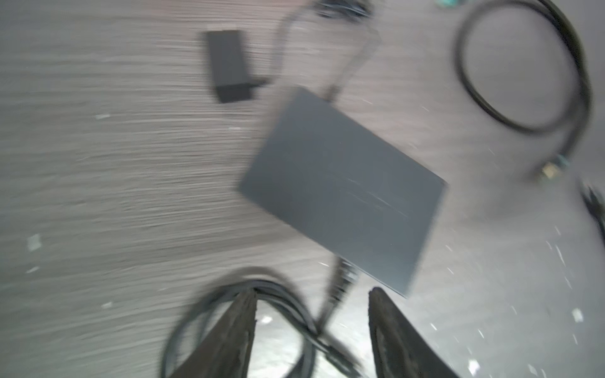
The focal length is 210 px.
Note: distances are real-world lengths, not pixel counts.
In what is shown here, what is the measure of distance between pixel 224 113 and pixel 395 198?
16.9 cm

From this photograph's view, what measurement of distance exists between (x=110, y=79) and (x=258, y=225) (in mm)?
175

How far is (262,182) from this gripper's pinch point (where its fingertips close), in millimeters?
93

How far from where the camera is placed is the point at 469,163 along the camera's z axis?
23.3 cm

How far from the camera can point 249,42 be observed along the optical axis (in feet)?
0.697

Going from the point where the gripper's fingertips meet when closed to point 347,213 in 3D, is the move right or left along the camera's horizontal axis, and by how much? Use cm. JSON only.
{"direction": "right", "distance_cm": 3.1}

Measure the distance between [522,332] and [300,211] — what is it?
0.821 ft

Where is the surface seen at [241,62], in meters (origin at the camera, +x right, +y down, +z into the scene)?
(-0.058, -0.094, 0.179)

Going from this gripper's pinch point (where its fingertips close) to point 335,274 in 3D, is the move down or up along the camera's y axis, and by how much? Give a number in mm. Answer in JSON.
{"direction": "down", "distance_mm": 26}

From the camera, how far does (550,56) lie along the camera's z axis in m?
0.287

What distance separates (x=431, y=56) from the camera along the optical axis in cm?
25.0

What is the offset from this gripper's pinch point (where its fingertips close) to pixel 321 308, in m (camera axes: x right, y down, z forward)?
(0.011, 0.050, 0.085)

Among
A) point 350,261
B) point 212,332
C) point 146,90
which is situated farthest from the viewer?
point 146,90

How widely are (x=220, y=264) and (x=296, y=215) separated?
2.91 inches

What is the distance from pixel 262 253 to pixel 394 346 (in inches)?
5.15

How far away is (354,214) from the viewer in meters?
0.172

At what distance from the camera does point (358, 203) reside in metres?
0.175

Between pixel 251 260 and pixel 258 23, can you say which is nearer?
pixel 251 260

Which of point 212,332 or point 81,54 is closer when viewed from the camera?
point 212,332

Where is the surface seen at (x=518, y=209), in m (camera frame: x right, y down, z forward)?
(0.230, 0.030, 0.233)

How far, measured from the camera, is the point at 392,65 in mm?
238

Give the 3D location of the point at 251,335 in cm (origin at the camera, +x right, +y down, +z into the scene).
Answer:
(-2.5, 6.2, 9.1)

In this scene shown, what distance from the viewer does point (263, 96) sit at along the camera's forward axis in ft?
0.672

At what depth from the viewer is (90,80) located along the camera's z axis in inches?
7.08

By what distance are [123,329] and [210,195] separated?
10.7 cm

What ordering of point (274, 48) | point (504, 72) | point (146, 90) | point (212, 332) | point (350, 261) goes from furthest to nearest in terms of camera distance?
1. point (504, 72)
2. point (274, 48)
3. point (146, 90)
4. point (350, 261)
5. point (212, 332)
